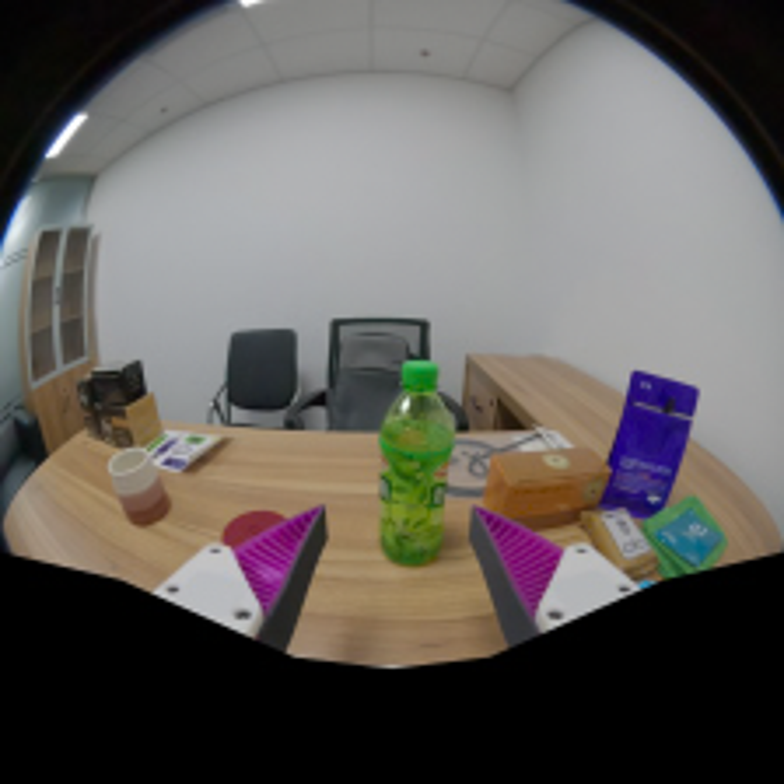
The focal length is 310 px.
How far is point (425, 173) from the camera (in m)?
1.348
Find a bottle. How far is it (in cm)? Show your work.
Location: (418, 463)
Edges: (386, 463), (446, 463)
Apparent size = 446 - 386 = 60 px
Real size ≈ 5.0 cm
Depth = focal length * real size / apparent size = 310 * 5.0 / 60 = 25.8 cm
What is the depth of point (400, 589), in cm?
27.3
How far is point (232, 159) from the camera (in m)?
1.214
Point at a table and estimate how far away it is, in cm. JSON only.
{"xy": [348, 593], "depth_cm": 26.6}
